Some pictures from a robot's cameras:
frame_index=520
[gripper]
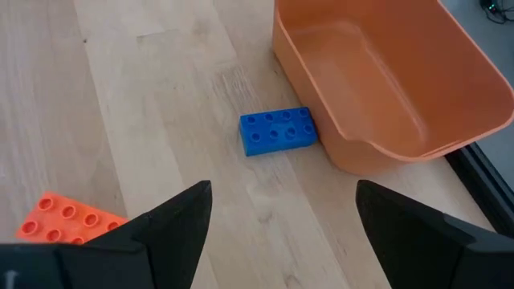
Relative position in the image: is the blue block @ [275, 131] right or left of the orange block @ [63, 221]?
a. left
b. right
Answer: b.
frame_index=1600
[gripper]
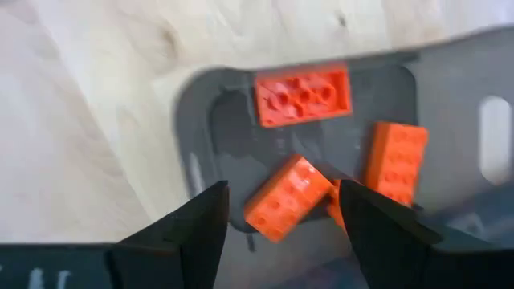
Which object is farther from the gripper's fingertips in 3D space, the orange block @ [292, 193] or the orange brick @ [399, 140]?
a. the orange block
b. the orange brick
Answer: b.
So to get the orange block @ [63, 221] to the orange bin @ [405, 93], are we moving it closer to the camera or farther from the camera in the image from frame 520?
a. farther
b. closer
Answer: a.
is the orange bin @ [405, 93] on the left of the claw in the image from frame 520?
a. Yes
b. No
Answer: b.
